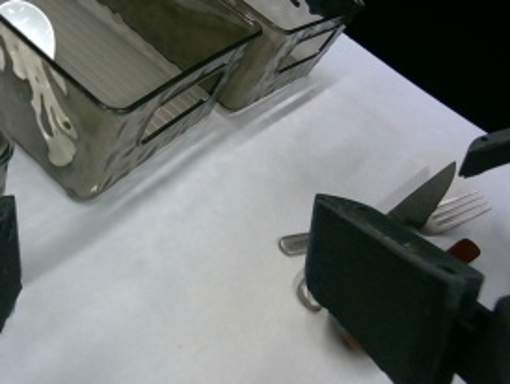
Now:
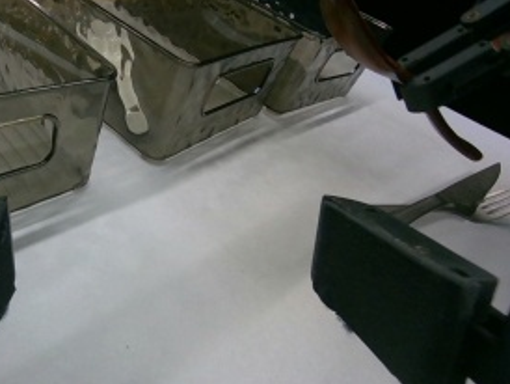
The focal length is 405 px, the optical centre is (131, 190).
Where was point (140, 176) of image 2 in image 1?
[65, 224]
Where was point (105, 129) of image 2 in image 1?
[24, 158]
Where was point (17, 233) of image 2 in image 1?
out of view
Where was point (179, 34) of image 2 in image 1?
[120, 5]
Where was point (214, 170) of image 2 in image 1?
[155, 203]
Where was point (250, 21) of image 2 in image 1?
[202, 3]
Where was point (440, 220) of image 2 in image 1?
hidden
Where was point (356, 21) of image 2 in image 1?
moved
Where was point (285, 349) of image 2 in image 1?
out of view
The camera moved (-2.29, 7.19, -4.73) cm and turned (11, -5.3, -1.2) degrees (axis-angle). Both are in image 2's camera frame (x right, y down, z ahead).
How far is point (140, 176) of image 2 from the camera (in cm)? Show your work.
In image 1: (65, 224)
Lens distortion: small
With the camera's turn undone = (65, 224) rotated by (-11, 5.3, 1.2) degrees = (100, 303)
Shift in y = 303 - 176 = 127 px
Pixels from centre = 303 - 190 = 113 px
Depth = (focal length · move down - pixels from centre · move ahead) / shift = (405 · 7.19 - 113 · (-4.73)) / 127 = (2911.95 - (-534.49)) / 127 = 3446.44 / 127 = 27.1 cm
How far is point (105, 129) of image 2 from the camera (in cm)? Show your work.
In image 1: (24, 158)
Lens distortion: small
With the camera's turn undone = (24, 158) rotated by (-11, 5.3, 1.2) degrees = (63, 234)
Shift in y = 234 - 129 = 105 px
Pixels from centre = 234 - 190 = 44 px
Depth = (focal length · move down - pixels from centre · move ahead) / shift = (405 · 7.19 - 44 · (-4.73)) / 105 = (2911.95 - (-208.12)) / 105 = 3120.07 / 105 = 29.7 cm
